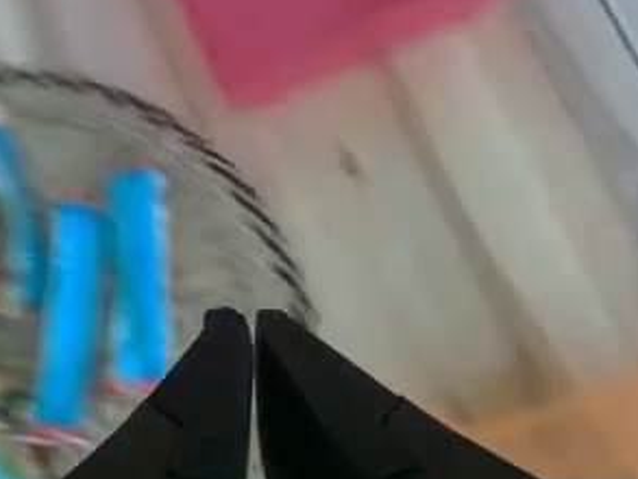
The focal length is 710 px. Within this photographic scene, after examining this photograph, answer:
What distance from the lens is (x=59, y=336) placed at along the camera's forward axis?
34.7 centimetres

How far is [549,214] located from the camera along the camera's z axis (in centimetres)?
41.1

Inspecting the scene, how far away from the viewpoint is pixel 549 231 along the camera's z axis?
1.341 ft

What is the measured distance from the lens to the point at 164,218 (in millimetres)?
382

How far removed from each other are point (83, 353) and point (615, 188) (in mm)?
300

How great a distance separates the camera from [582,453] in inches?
15.16

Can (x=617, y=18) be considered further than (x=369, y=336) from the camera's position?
Yes

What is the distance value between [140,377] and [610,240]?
10.29 inches

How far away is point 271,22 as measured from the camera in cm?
42.4

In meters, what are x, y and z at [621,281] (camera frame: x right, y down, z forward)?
(0.157, 0.022, 0.406)

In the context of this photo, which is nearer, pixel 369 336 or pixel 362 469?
pixel 362 469

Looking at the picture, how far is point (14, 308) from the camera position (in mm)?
365

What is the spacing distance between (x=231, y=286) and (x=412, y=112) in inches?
5.67

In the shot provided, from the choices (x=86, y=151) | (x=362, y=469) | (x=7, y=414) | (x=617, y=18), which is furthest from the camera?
(x=617, y=18)

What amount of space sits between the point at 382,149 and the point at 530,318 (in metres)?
0.120

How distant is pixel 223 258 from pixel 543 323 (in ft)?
0.566

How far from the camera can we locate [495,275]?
1.317ft

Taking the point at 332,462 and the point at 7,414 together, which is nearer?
the point at 332,462

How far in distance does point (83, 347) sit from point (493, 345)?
0.214m

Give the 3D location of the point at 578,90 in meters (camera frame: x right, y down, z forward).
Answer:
(0.143, -0.085, 0.428)

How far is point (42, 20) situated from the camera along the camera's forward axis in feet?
1.355

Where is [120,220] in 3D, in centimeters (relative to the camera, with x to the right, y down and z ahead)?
(-10.5, -1.0, 36.5)

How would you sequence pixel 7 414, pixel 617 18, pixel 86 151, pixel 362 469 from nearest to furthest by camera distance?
pixel 362 469 → pixel 7 414 → pixel 86 151 → pixel 617 18
